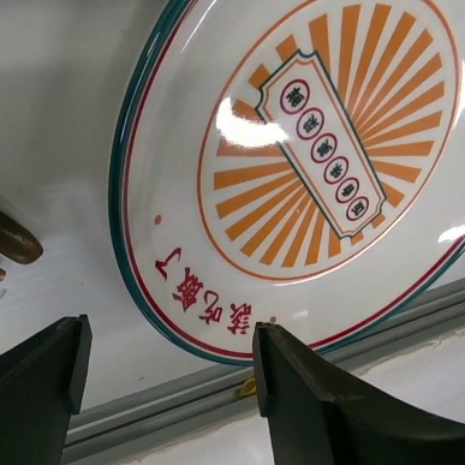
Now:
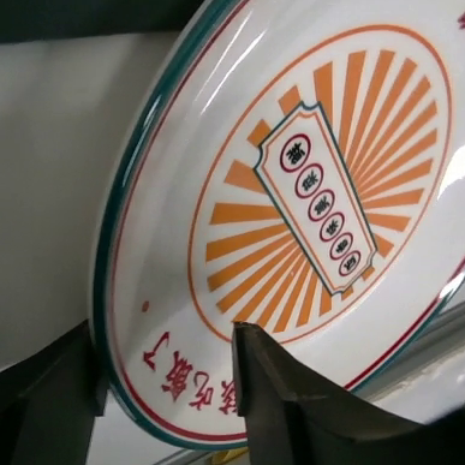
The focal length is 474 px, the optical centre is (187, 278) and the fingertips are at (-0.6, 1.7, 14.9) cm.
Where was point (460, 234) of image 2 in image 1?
out of view
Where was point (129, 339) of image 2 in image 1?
[142, 244]
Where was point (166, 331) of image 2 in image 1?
[178, 247]
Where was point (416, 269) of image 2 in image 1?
[429, 221]
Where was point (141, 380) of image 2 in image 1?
[153, 284]
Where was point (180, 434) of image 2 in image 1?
[190, 341]
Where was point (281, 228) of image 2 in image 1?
[285, 166]
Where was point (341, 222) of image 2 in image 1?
[346, 167]
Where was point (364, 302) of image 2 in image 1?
[375, 248]
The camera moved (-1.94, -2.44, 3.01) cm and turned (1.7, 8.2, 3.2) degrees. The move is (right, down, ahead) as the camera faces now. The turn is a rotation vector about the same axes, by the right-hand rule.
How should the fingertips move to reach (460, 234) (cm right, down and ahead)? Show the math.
Same point in image 1: out of view, so can't triangulate
Depth by eye ≈ 21.5 cm
Right of the camera = (x - centre x) · depth / focal length = (460 - 187) · 21.5 / 474 = 12.4 cm
Down from the camera = (y - centre y) · depth / focal length = (234 - 278) · 21.5 / 474 = -2.0 cm
Offset = (right, down, depth) - fingertips = (12.4, -2.0, 21.5) - (-0.6, 1.7, 14.9) = (13.0, -3.7, 6.6) cm
Would closing now pinch that exact spot? no
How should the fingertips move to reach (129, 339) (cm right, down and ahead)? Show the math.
Same point in image 1: (142, 244)
Lens distortion: small
Without the rotation = (142, 244) rotated by (-1.7, -8.2, -3.2) degrees = (71, 262)
Parallax in y = 262 - 339 = -77 px
Pixels from centre = 262 - 278 = -16 px
Depth = (focal length · move down - pixels from centre · move ahead) / parallax = (474 · (-2.44) - (-16) · 3.01) / (-77) = (-1156.56 - (-48.16)) / (-77) = -1108.4 / (-77) = 14.4 cm
Right of the camera = (x - centre x) · depth / focal length = (129 - 187) · 14.4 / 474 = -1.8 cm
Down from the camera = (y - centre y) · depth / focal length = (339 - 278) · 14.4 / 474 = 1.9 cm
Offset = (right, down, depth) - fingertips = (-1.8, 1.9, 14.4) - (-0.6, 1.7, 14.9) = (-1.2, 0.2, -0.5) cm
Would closing now pinch that exact spot? yes
